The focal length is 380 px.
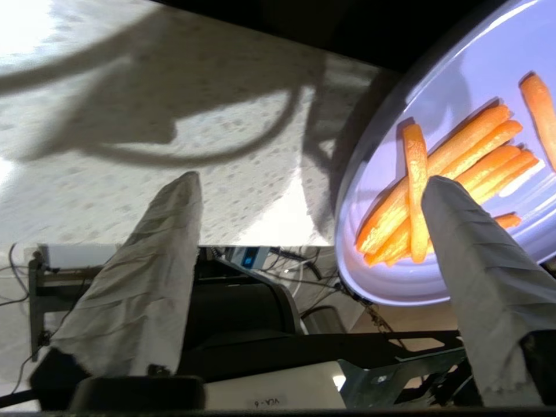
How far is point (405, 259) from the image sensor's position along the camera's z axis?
0.228m

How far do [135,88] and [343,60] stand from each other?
74 millimetres

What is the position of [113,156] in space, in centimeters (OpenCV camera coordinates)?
(-6.0, -1.9, 13.7)

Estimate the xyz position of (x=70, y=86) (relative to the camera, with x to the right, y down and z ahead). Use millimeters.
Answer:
(-65, -38, 118)

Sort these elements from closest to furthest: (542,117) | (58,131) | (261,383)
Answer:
(58,131), (542,117), (261,383)

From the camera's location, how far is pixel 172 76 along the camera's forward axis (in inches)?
4.95

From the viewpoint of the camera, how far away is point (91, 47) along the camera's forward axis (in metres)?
0.113

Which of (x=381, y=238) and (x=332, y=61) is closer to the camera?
(x=332, y=61)

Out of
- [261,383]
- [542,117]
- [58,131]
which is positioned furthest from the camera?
[261,383]

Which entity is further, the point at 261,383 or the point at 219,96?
the point at 261,383

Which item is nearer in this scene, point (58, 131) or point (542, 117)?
point (58, 131)

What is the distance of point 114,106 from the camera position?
0.413ft

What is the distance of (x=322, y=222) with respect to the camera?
0.632 ft

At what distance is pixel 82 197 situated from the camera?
14.3 centimetres

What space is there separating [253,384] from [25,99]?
0.331 m

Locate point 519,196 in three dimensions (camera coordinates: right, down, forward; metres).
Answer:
(0.152, -0.008, 0.234)

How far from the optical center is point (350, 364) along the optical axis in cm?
41.5

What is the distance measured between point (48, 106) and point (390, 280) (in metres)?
0.189

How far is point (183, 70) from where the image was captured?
0.125 metres

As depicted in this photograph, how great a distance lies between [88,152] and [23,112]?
0.022 metres

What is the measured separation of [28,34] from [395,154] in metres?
0.145

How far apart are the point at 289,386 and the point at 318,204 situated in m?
0.264

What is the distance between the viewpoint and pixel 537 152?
210 millimetres
